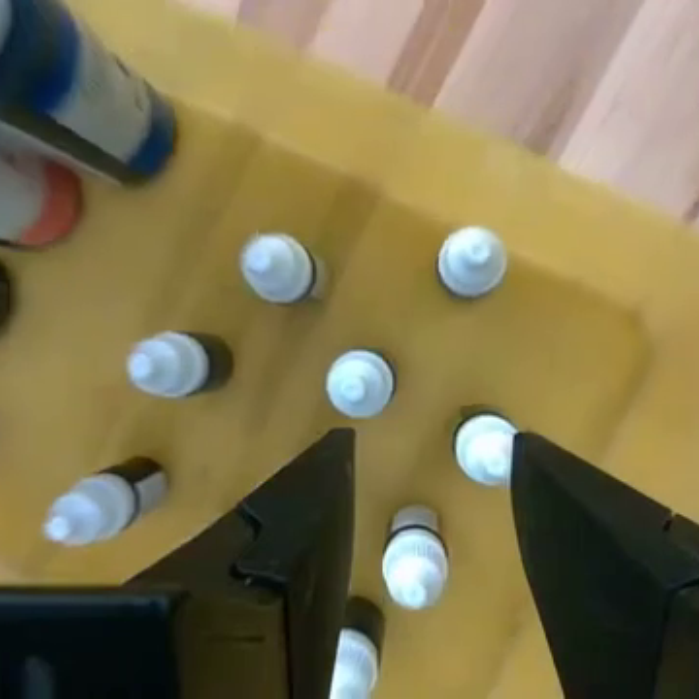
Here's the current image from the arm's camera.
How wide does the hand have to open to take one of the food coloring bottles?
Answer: 19 millimetres.
